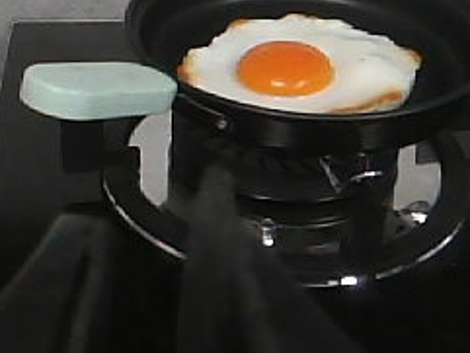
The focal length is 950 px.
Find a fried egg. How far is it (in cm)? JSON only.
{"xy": [299, 67], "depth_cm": 41.6}
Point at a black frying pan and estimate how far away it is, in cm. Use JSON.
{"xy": [455, 57], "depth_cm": 43.5}
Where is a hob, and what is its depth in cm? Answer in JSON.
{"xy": [65, 283], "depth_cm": 10.5}
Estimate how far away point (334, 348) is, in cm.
8.8
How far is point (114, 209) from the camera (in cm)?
44.6
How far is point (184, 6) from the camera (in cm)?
48.3
